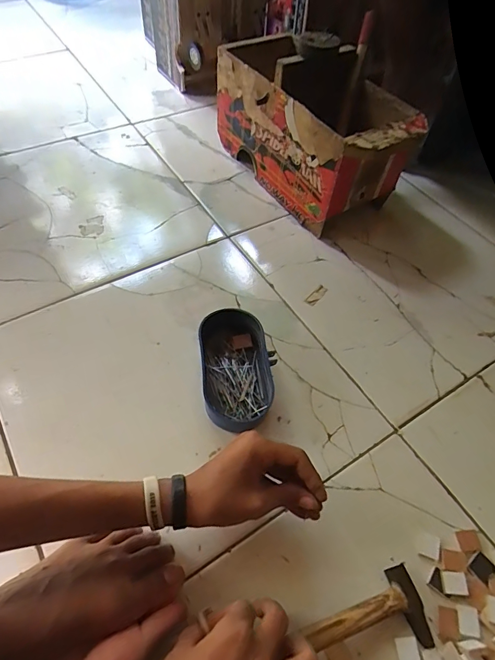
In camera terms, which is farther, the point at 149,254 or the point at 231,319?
the point at 149,254

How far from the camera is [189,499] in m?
0.359

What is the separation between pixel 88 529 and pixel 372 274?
20.65 inches

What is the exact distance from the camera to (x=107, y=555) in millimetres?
371

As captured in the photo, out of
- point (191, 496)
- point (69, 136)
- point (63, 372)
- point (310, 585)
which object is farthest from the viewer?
point (69, 136)

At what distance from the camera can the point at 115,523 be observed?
35.2 centimetres

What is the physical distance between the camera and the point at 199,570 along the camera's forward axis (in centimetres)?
40.0

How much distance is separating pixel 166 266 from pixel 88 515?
38.2cm

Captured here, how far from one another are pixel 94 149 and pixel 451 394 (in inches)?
30.10

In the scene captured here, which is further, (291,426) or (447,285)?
(447,285)

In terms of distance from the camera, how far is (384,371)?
0.543m

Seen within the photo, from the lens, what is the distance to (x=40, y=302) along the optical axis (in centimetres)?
57.4

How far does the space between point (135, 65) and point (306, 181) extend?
66.6cm

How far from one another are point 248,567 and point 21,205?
25.74 inches

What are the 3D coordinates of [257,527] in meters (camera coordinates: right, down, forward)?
(0.011, 0.209, 0.425)

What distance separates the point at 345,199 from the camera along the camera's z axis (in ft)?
2.107

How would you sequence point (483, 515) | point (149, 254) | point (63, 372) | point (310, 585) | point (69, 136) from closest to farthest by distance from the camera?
point (310, 585), point (483, 515), point (63, 372), point (149, 254), point (69, 136)

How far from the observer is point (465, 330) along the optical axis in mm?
594

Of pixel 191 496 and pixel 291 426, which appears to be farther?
pixel 291 426

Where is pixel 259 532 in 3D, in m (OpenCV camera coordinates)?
(0.012, 0.213, 0.423)

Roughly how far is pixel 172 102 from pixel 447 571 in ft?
3.264

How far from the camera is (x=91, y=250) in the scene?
2.088ft

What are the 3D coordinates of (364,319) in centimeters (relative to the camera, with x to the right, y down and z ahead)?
(17.2, -1.6, 59.3)
